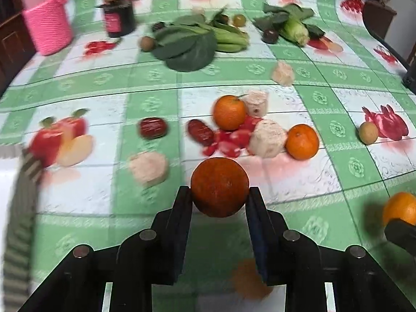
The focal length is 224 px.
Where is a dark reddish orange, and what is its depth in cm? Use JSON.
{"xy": [219, 183], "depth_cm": 10.8}
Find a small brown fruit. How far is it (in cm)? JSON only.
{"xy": [368, 132], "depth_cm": 19.7}
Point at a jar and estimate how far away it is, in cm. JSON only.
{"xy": [119, 16], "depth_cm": 29.6}
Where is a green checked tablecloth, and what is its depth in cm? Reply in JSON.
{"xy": [329, 194], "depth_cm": 17.2}
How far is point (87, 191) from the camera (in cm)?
16.0
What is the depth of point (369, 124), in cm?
19.9
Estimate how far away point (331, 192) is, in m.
0.173
